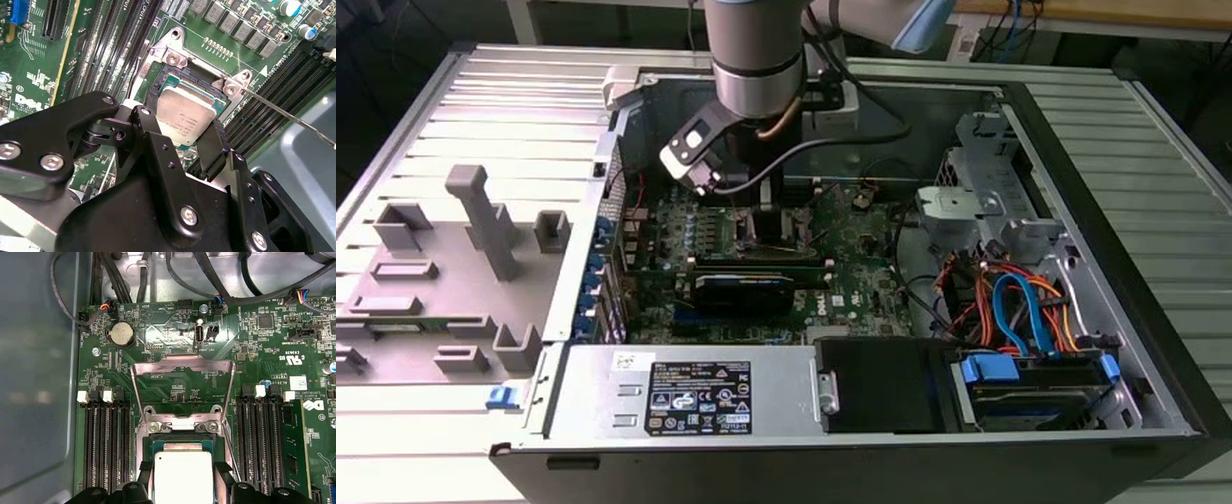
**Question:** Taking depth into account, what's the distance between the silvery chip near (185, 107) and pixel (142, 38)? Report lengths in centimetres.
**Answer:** Around 5.3 cm, point to point.

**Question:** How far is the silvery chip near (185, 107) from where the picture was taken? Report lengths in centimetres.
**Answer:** Maybe 14.5 cm.

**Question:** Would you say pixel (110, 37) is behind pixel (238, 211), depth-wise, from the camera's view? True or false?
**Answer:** True.

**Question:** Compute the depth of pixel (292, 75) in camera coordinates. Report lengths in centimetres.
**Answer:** It's 14.2 cm away.

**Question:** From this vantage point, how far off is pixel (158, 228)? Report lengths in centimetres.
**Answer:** Approximately 6.3 cm.

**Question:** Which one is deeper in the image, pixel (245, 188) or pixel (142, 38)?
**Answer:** Pixel (142, 38), I'd say.

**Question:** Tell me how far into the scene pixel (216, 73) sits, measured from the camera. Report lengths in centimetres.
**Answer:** That's 13.6 cm.

